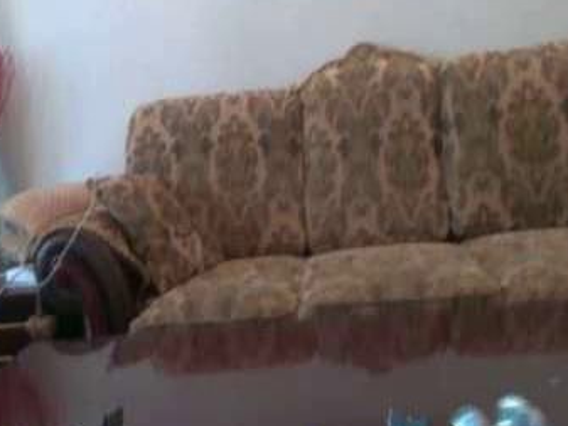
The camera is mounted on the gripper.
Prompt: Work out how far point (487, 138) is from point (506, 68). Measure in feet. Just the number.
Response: 0.7

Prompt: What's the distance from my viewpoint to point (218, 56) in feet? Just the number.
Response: 8.1

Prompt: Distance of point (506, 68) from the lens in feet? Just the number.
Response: 7.0

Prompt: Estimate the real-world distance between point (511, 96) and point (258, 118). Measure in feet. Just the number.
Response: 3.0

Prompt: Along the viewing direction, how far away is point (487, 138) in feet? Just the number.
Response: 6.8

